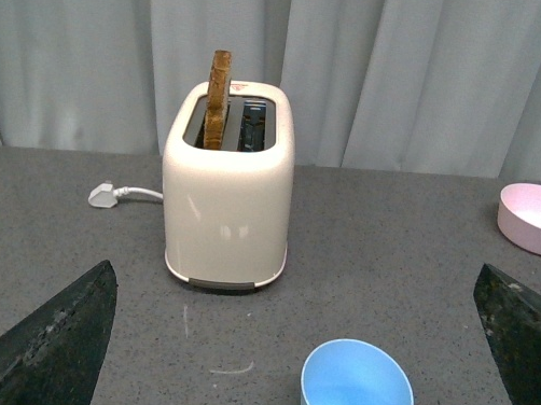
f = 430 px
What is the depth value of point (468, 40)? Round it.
Approximately 24 inches.
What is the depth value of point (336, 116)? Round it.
Approximately 26 inches.
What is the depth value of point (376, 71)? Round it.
Approximately 24 inches.
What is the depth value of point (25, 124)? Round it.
Approximately 27 inches.
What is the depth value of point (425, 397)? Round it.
Approximately 15 inches.
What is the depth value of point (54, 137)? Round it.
Approximately 28 inches.
